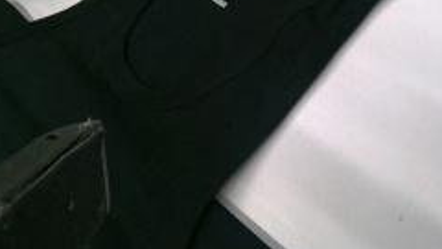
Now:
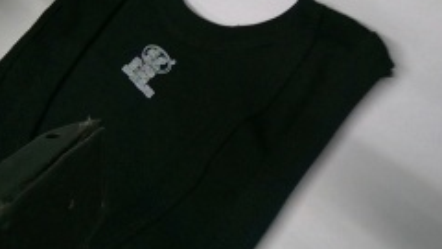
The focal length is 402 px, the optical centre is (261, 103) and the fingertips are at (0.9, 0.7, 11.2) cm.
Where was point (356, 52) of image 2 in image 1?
out of view
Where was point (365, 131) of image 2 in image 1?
[383, 19]
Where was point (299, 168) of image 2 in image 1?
[337, 41]
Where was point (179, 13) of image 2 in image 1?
out of view
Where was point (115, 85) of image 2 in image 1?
[194, 2]
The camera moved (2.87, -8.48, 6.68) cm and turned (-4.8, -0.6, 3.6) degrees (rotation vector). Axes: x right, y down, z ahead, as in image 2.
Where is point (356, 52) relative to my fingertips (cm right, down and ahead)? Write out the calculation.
In image 1: out of view, so can't triangulate
Depth by eye ≈ 17.4 cm
Right of the camera = (x - centre x) * depth / focal length = (356 - 261) * 17.4 / 402 = 4.1 cm
Down from the camera = (y - centre y) * depth / focal length = (52 - 103) * 17.4 / 402 = -2.2 cm
From the fingertips = (right, down, depth) - fingertips = (4.1, -2.2, 17.4) - (0.9, 0.7, 11.2) = (3.2, -2.9, 6.2) cm
Would closing now pinch that exact spot? no
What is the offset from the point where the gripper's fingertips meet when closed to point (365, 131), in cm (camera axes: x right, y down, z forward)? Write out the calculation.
In image 1: (383, 19)
Lens distortion: small
Corrected for the turn = (383, 19) rotated by (4.8, 0.6, -3.6) degrees = (384, -25)
Disparity in y = -25 - 131 = -156 px
Pixels from centre = -25 - 103 = -128 px
Depth = (focal length * move down - pixels from centre * move ahead) / disparity = (402 * (-8.48) - (-128) * 6.68) / (-156) = (-3408.96 - (-855.04)) / (-156) = -2553.92 / (-156) = 16.4 cm
Right of the camera = (x - centre x) * depth / focal length = (365 - 261) * 16.4 / 402 = 4.2 cm
Down from the camera = (y - centre y) * depth / focal length = (131 - 103) * 16.4 / 402 = 1.1 cm
From the fingertips = (right, down, depth) - fingertips = (4.2, 1.1, 16.4) - (0.9, 0.7, 11.2) = (3.3, 0.4, 5.2) cm
Would closing now pinch that exact spot? no
